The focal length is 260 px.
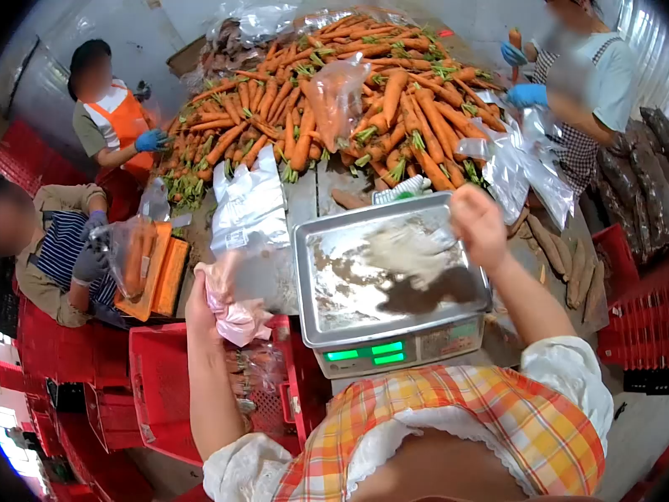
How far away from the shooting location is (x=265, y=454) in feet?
0.809

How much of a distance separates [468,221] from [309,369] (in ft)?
2.265

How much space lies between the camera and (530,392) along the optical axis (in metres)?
0.168

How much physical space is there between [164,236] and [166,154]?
409 millimetres

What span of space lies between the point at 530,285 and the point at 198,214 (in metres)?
0.852

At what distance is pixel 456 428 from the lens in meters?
0.178

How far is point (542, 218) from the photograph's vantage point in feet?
1.721

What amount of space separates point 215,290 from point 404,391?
276 mm

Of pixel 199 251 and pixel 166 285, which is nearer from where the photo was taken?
pixel 166 285

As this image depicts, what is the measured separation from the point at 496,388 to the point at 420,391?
0.290ft

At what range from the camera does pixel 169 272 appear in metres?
0.615

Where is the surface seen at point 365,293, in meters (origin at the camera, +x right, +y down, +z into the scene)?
(0.055, 0.075, 0.449)

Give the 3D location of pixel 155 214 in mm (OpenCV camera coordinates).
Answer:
(-673, -135, 784)

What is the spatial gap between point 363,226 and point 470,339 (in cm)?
31.2

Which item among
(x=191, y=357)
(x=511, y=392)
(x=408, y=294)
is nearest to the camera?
(x=511, y=392)

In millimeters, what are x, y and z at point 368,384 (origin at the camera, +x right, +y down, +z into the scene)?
(51, 204, 353)

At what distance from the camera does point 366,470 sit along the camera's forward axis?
0.171m

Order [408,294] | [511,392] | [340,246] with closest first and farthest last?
[511,392] → [408,294] → [340,246]

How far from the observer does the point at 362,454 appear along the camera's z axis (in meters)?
0.190

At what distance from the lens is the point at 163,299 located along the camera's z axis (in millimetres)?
586

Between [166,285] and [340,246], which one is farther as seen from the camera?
[166,285]

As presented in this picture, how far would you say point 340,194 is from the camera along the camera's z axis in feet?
2.130
